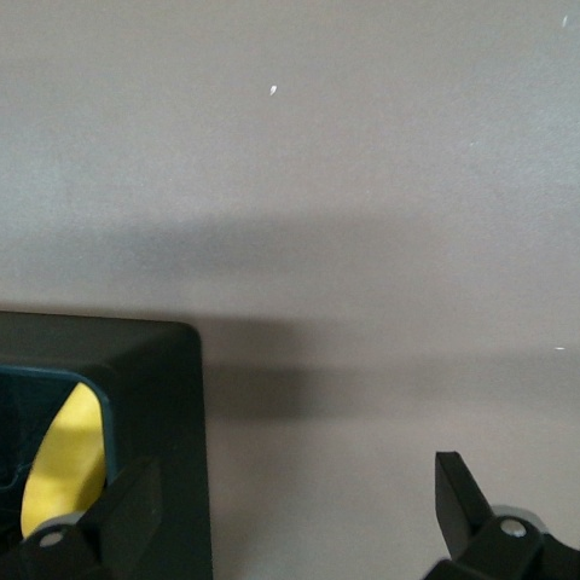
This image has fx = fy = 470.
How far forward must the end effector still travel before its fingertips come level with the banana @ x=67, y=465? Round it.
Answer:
Approximately 0.05 metres.
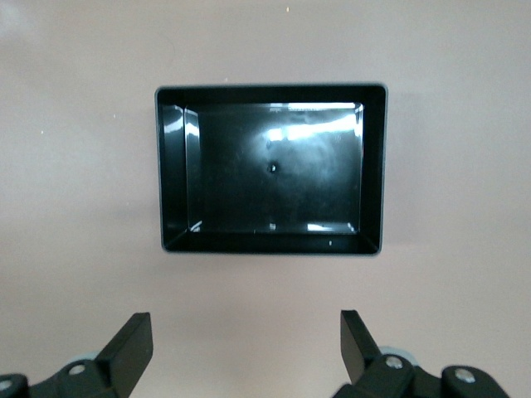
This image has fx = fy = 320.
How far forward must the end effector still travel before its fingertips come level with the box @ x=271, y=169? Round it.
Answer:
Approximately 0.40 metres.
